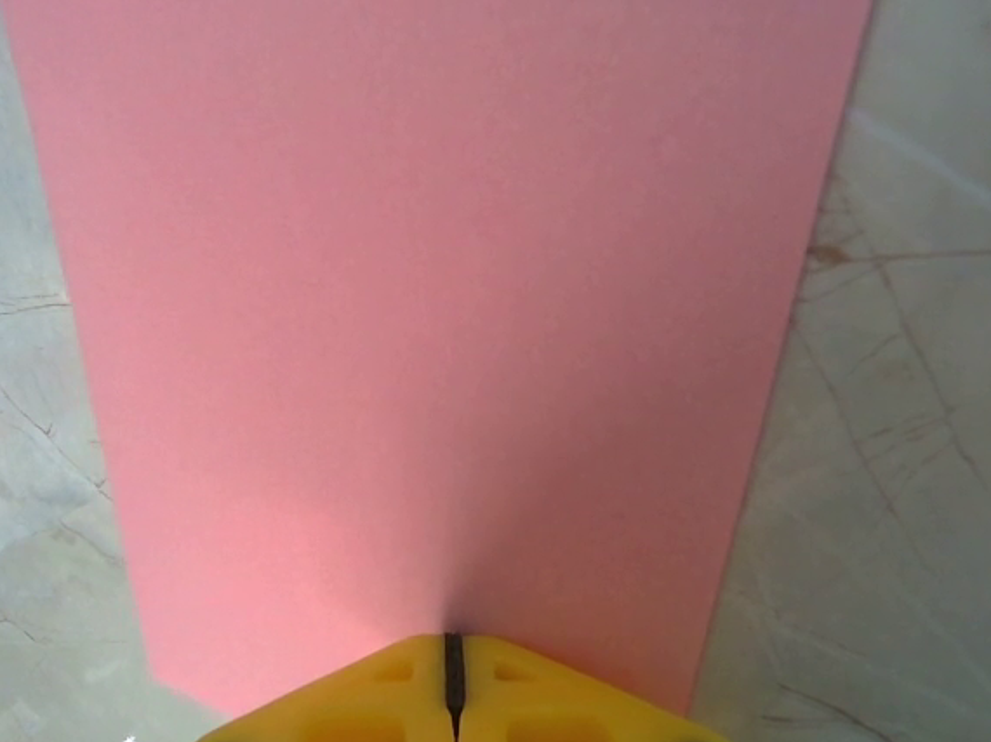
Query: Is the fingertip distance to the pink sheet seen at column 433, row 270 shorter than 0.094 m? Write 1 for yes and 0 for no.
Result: 1
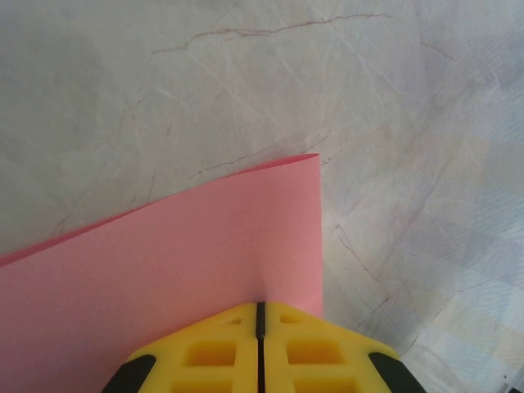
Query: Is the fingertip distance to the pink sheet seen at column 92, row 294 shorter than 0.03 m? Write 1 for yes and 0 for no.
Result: 0
